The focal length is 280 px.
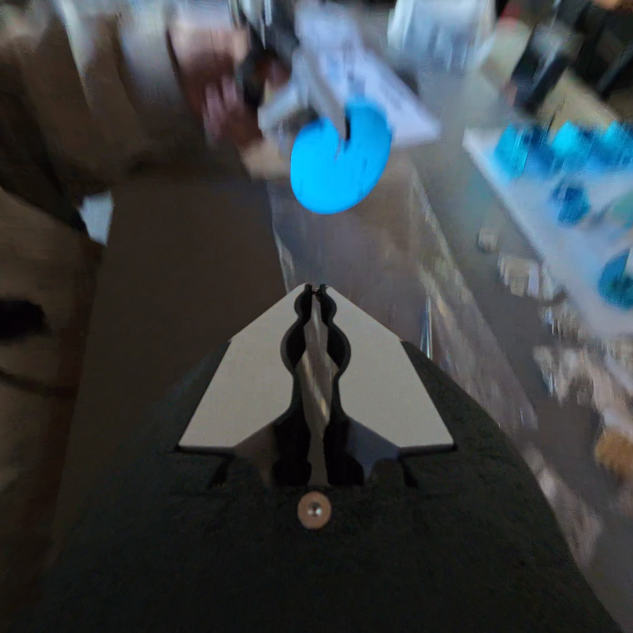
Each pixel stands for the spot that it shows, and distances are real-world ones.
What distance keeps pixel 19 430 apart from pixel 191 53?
0.30 m

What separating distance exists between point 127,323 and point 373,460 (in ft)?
0.74

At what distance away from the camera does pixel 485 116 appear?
16.96 inches

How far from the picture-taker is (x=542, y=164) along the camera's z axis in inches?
14.73

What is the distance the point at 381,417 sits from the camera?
0.07 m

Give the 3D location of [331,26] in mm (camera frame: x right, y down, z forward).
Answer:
(26, -476, 463)

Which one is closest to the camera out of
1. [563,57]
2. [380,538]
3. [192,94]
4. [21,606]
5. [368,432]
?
[380,538]

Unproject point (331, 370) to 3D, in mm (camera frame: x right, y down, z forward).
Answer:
(13, 44, 221)

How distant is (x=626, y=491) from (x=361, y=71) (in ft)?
1.93

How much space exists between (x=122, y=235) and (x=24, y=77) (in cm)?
14.6

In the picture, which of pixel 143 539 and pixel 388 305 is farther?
pixel 388 305

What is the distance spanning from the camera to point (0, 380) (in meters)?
0.17

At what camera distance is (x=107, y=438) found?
0.18m

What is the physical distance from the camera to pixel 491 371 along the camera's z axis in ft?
0.77

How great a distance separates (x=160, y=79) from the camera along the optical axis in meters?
0.25

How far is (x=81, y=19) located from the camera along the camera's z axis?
0.23 meters

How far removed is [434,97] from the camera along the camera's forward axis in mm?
441

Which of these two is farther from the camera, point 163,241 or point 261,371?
point 163,241

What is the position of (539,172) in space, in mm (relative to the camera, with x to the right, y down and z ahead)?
(300, -193, 372)

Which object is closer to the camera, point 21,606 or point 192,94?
point 21,606

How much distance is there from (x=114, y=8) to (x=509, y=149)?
44.3 cm

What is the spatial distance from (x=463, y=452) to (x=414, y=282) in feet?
0.74

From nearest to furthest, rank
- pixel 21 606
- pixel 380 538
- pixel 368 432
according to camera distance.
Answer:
pixel 380 538
pixel 368 432
pixel 21 606
